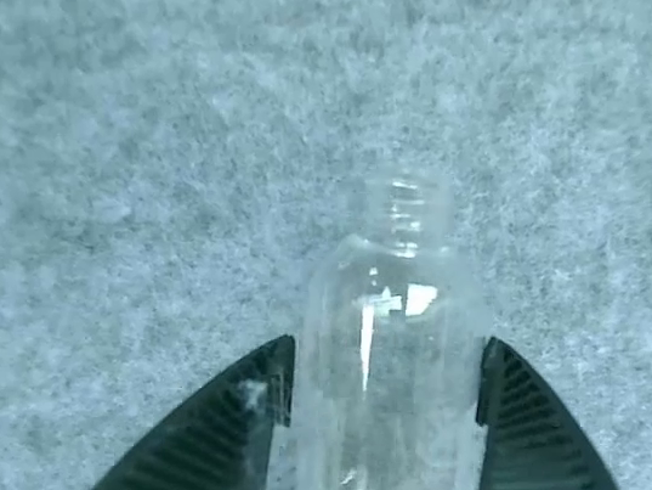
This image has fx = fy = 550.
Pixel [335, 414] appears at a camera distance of 0.141 m.
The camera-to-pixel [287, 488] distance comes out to 0.147 m.
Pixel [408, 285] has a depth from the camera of 0.134 m.
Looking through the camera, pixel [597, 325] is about 0.148 m away.
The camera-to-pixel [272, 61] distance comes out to 0.131 m.
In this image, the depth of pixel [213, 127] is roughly 0.134 m.
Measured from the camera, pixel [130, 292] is 0.142 m away.
